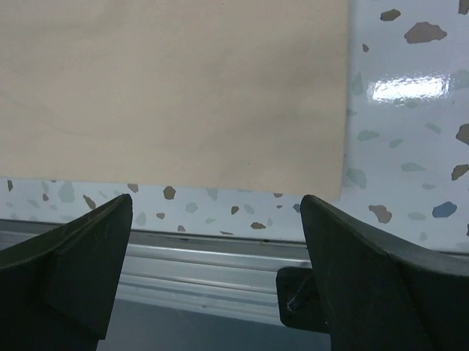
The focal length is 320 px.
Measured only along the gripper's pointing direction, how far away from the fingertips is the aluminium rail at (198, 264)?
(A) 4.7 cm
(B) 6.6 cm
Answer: (A)
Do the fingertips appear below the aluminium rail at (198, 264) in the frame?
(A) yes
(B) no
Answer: (B)
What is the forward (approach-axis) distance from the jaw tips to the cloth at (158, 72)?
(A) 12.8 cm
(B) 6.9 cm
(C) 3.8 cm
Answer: (A)
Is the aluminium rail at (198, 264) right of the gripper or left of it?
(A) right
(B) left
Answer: (B)
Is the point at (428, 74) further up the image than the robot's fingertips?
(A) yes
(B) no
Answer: (A)
